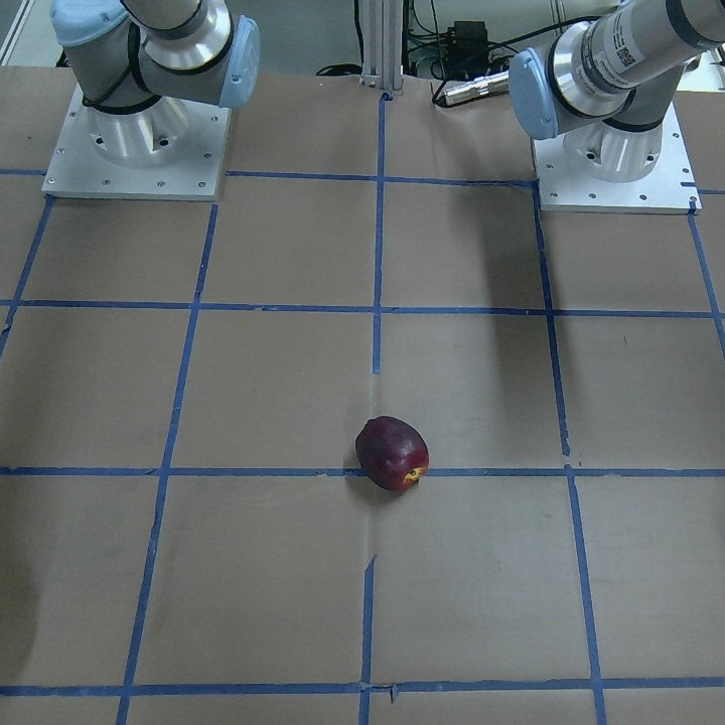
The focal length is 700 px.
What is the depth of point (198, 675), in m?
0.73
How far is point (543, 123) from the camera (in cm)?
91.9
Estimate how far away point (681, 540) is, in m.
0.83
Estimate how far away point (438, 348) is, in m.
0.94
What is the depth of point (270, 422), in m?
0.88
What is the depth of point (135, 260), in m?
0.99
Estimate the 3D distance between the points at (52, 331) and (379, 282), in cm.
44.0
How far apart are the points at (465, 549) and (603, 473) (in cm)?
19.7
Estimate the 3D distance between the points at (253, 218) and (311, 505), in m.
0.46
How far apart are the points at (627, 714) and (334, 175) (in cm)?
83.2
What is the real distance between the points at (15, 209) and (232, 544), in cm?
49.1
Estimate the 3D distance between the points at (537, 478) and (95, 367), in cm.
58.2
